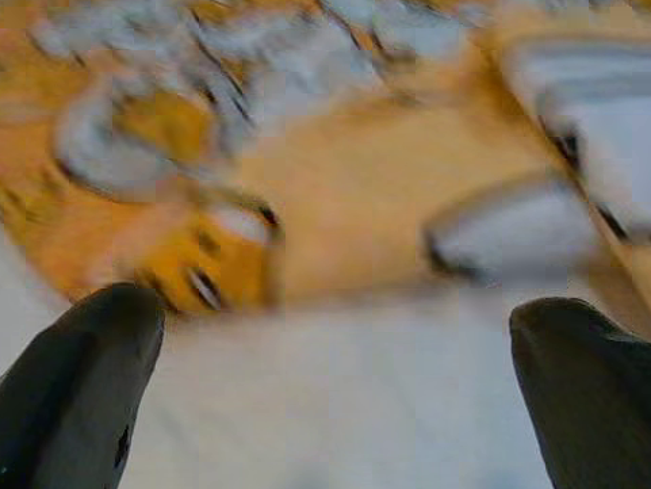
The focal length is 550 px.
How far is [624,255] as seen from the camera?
0.864ft

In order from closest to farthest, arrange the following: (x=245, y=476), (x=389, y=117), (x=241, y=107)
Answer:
(x=245, y=476), (x=389, y=117), (x=241, y=107)

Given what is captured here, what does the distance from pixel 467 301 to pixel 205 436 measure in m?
0.159

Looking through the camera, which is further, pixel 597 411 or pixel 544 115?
pixel 544 115

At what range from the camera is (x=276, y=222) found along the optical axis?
327 millimetres

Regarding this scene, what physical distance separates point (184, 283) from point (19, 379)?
251 mm

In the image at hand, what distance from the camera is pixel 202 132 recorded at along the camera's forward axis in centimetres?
45.7

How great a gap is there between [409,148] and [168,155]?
197mm

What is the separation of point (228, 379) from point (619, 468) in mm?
243

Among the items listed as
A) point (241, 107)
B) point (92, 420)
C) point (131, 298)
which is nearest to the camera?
point (92, 420)

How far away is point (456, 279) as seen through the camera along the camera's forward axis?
0.302 m

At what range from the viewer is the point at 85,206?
1.314 feet

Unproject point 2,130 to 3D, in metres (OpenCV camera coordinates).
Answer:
(-0.315, -0.111, 0.518)

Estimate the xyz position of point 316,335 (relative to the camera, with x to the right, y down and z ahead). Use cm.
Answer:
(-0.6, 5.1, 30.7)

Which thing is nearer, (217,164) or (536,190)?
(536,190)

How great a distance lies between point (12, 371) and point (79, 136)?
0.467 metres

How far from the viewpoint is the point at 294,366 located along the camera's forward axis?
0.295 metres

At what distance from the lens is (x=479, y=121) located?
347 millimetres

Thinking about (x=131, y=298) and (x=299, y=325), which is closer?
(x=131, y=298)

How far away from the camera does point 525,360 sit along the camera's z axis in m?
0.100

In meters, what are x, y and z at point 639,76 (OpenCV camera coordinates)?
(0.180, -0.096, 0.332)

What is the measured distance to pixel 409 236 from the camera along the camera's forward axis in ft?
1.001
